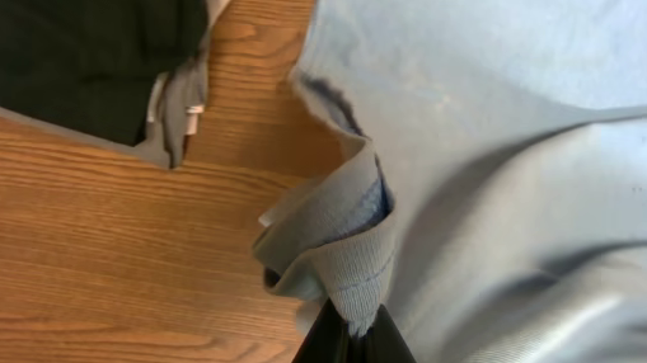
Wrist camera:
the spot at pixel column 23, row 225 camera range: 15.4 in
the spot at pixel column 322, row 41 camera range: 13.9 in
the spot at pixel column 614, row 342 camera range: 14.0 in
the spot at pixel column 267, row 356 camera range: 15.5 in
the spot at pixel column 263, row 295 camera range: 15.2 in
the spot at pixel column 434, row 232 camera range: 14.3 in
